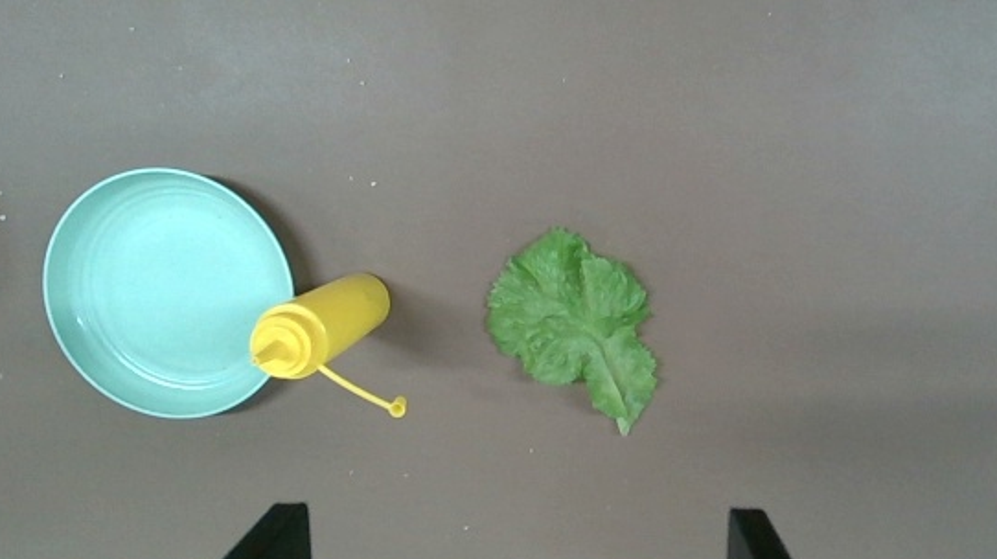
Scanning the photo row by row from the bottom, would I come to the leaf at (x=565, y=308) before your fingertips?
no
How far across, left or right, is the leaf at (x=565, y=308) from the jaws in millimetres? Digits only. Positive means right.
9
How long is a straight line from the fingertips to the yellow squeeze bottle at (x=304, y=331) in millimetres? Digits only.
294
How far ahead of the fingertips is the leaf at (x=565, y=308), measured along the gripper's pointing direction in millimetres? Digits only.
389
